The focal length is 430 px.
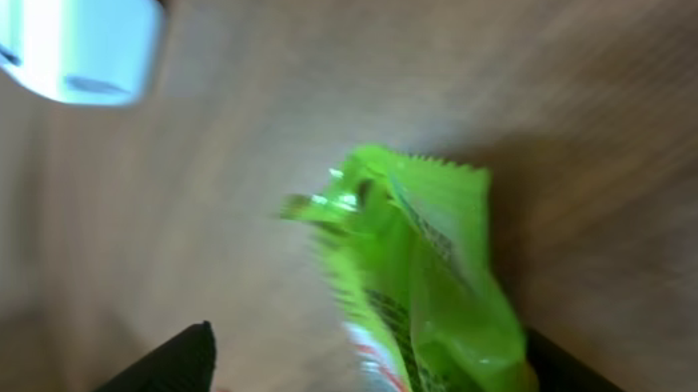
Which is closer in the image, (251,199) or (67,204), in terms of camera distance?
(251,199)

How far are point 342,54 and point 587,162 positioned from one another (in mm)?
102

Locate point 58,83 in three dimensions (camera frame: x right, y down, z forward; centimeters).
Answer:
(-17.3, -6.7, 25.9)

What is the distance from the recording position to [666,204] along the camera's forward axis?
0.365ft

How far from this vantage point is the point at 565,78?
0.121 meters

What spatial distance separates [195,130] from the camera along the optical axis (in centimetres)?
27.1

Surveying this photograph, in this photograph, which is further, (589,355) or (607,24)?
(589,355)

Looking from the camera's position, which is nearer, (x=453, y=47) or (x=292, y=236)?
(x=453, y=47)

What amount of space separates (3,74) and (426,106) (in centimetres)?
45.5

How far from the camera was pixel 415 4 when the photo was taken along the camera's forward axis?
0.148 meters

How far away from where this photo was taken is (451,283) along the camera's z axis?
0.095 metres

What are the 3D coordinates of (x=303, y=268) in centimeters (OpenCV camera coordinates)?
(-2.3, 3.8, 22.6)

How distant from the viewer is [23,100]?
455 millimetres

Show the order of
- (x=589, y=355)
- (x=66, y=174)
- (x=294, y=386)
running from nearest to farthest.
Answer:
(x=589, y=355) < (x=294, y=386) < (x=66, y=174)

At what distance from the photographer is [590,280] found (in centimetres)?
12.9

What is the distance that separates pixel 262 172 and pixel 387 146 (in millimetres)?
88

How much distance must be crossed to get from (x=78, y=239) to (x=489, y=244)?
1.699ft

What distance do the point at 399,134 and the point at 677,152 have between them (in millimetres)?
88

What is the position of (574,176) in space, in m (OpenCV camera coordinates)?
(0.067, -0.006, 0.125)

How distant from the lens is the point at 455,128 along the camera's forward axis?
0.149 m

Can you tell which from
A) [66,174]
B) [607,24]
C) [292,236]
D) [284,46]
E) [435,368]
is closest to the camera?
[435,368]

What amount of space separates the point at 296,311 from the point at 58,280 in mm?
560

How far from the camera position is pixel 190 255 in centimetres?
31.5
